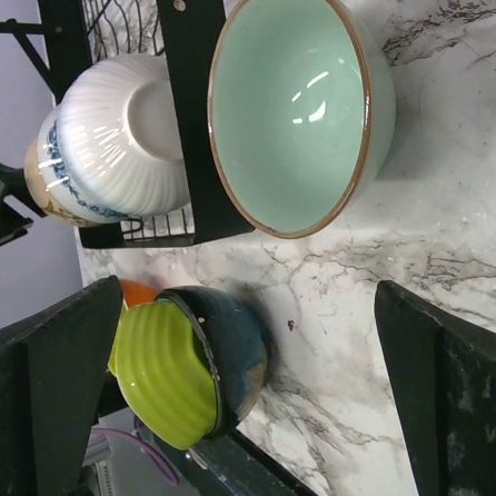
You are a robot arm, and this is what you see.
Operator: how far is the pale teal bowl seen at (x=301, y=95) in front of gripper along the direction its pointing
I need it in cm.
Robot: 14.3 cm
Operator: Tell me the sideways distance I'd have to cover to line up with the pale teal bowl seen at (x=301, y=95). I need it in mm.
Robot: right 29 mm
